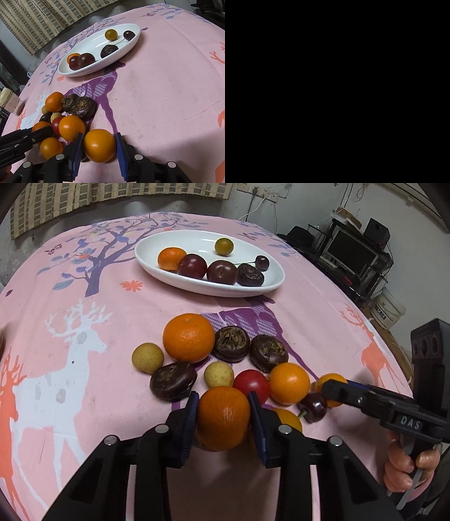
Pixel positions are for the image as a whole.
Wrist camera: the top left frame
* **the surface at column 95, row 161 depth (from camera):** 9.8cm
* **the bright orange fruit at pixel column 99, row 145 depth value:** 9.6cm
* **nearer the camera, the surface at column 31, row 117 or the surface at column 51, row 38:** the surface at column 31, row 117
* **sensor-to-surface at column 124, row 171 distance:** 6.5cm
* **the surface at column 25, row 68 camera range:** 136.8cm
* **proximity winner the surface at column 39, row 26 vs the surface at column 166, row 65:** the surface at column 166, row 65
